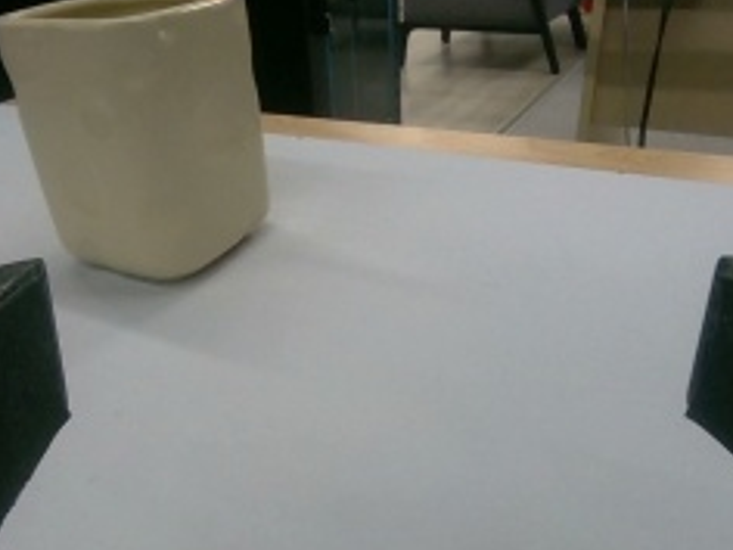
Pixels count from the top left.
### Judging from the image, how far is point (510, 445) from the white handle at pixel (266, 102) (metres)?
I don't see any white handle in this image.

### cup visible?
Yes

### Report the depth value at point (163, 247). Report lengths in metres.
0.276 m

